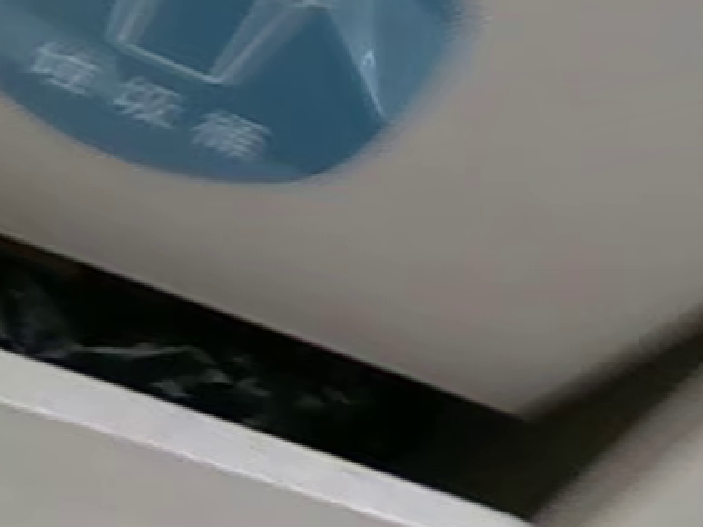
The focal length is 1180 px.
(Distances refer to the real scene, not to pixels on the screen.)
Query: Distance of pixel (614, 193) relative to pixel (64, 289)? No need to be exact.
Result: about 13 cm
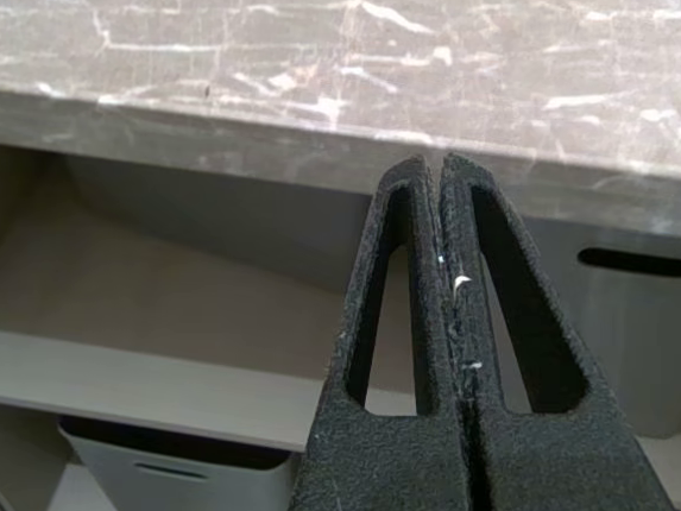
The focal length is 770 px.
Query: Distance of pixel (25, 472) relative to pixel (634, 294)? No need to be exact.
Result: about 76 cm
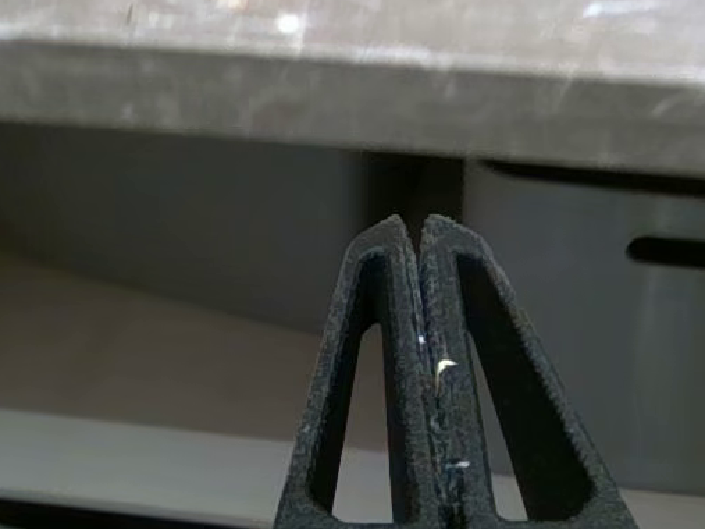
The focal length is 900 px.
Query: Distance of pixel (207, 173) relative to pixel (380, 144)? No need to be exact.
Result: about 33 cm
